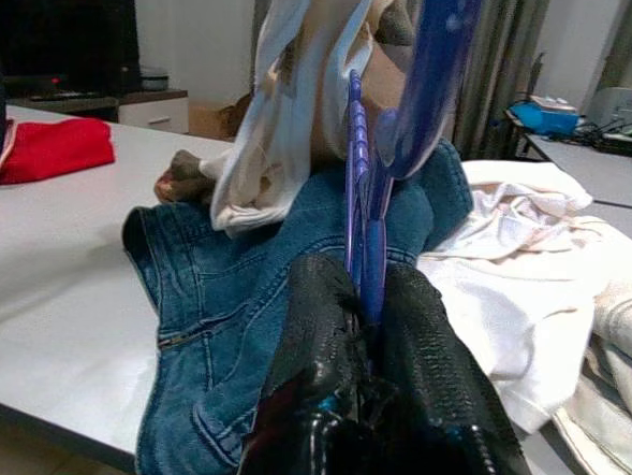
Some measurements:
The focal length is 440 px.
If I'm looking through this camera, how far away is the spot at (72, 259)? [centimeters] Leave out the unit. 37.7
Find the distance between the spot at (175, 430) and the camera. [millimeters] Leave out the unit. 189
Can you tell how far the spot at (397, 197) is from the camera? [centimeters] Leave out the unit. 30.7
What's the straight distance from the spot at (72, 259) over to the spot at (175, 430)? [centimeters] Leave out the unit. 24.8
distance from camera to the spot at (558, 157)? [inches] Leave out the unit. 41.6
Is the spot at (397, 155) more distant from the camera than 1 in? Yes
